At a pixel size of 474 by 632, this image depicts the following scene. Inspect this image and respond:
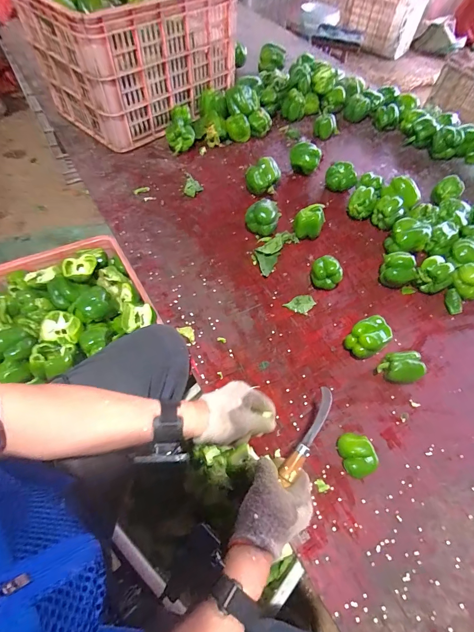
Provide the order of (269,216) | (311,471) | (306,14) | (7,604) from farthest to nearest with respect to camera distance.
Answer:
(306,14) > (269,216) > (311,471) > (7,604)

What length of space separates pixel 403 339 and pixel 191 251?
0.50 m

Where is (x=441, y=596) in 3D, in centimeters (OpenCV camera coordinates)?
(27.8, 38.3, 37.6)

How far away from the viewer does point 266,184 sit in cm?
81.6

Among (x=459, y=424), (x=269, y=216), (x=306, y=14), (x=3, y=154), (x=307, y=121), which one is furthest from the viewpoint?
(x=306, y=14)

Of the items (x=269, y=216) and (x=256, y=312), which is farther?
(x=269, y=216)

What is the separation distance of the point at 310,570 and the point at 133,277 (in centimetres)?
65.6

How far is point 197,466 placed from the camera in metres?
0.56

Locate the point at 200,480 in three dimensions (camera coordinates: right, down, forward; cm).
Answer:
(-6.4, 29.3, 52.5)

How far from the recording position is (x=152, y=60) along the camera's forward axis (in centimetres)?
85.8

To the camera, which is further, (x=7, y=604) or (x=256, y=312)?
(x=256, y=312)

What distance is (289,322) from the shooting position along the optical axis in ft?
2.08

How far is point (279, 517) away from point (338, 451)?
7.22 inches

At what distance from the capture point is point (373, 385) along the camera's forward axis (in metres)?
0.56

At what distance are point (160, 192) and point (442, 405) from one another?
0.81 m

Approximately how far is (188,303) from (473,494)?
0.60 metres

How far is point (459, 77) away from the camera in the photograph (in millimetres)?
1604

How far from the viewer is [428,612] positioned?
1.203 feet

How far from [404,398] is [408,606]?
30.3 cm

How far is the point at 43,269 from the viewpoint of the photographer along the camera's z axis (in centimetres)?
75.8

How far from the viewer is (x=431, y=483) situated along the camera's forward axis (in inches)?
18.12

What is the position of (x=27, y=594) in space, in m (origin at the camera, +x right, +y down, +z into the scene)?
(-0.145, 0.194, 0.205)

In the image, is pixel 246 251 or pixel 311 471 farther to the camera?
pixel 246 251
